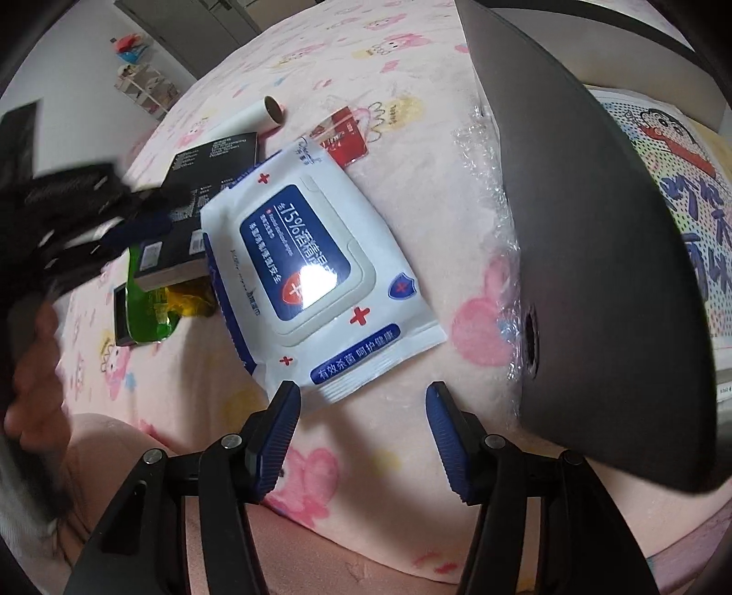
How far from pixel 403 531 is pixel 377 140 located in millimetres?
238

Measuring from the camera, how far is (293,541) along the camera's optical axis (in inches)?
4.75

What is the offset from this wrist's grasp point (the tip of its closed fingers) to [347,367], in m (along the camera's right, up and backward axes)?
(-0.008, 0.011, 0.000)

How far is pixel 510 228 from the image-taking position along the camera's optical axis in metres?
0.121

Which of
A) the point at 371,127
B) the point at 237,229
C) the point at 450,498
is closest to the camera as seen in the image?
the point at 450,498

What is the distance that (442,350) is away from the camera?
121 millimetres

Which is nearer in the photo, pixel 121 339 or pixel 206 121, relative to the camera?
pixel 121 339

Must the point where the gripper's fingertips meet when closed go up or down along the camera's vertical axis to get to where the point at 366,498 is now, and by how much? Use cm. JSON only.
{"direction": "down", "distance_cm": 5.5}

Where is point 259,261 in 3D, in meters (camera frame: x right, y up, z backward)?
(-0.057, 0.029, -0.148)

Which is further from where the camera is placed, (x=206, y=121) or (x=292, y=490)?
(x=206, y=121)

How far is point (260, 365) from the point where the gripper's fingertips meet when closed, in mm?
55

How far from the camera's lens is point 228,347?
0.177 metres

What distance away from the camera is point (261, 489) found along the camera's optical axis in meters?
0.063

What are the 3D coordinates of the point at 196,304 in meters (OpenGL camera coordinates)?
(-0.136, 0.007, -0.203)

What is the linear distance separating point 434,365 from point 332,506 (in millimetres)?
93

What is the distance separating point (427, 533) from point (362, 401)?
7.7 centimetres

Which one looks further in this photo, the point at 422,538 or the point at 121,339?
the point at 121,339

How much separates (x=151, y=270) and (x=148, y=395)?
0.409 ft

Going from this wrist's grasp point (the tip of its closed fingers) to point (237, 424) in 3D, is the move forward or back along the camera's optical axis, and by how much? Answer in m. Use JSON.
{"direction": "forward", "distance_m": 0.030}

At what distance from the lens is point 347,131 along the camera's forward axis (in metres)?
0.188

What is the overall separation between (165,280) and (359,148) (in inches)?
6.76

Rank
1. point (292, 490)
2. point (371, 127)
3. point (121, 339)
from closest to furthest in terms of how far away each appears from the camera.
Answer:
point (292, 490) < point (371, 127) < point (121, 339)

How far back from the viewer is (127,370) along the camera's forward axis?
0.742 ft

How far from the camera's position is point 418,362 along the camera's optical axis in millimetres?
124

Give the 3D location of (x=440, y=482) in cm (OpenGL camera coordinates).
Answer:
(3.5, -7.6, -10.8)

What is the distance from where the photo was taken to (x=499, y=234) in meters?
0.124
